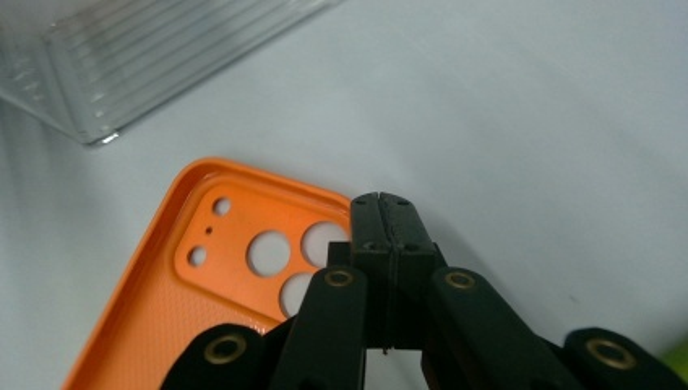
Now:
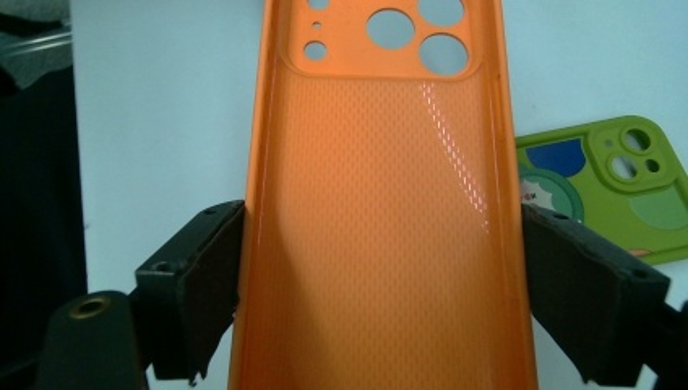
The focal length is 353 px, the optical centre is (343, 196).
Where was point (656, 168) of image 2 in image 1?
out of view
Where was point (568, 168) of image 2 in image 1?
out of view
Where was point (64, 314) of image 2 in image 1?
on the gripper
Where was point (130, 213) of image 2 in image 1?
out of view
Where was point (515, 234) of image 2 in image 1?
moved
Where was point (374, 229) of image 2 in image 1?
out of view
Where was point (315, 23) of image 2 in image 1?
moved
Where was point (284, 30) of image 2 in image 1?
moved
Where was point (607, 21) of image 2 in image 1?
[637, 102]
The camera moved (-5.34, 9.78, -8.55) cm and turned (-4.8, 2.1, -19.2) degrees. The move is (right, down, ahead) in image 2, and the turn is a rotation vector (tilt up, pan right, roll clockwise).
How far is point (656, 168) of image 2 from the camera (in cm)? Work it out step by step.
In image 1: out of view, so can't triangulate
Estimated depth ≈ 17.2 cm
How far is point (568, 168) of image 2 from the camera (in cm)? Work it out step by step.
In image 1: out of view, so can't triangulate
Estimated depth ≈ 17.2 cm
